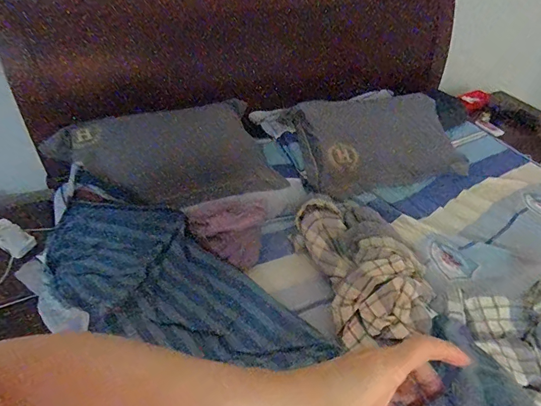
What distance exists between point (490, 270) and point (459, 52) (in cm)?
132.6

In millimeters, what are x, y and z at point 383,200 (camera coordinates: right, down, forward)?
(396, -10, 1360)

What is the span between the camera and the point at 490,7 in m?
1.872

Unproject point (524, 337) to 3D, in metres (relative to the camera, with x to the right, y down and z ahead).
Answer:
(0.627, 0.332, 0.959)

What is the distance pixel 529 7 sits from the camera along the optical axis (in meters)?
1.833

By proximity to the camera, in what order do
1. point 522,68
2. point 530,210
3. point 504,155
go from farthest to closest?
point 522,68
point 504,155
point 530,210

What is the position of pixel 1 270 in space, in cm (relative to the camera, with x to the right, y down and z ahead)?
(-68.6, 17.2, 99.1)

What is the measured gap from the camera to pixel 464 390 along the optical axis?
11.46 inches

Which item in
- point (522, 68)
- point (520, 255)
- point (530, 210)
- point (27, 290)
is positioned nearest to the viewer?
point (27, 290)

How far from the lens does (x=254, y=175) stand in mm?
1279

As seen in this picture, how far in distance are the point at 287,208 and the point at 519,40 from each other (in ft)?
5.162

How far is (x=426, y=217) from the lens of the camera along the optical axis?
1.329 metres

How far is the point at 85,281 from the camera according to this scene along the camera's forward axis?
1014mm

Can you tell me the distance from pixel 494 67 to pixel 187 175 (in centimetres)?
176.8

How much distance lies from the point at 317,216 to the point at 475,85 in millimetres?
1478

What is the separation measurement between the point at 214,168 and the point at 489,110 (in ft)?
5.035

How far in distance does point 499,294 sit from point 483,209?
1.282 feet

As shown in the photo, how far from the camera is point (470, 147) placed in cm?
158.1

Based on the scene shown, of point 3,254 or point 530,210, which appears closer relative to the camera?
point 3,254

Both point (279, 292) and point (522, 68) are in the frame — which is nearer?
point (279, 292)

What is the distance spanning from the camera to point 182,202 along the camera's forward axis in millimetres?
1107

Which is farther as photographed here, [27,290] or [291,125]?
[291,125]

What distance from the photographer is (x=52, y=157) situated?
3.305 ft
